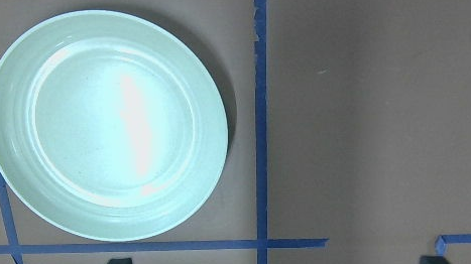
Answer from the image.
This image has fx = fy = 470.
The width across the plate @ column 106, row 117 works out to 8 inches.
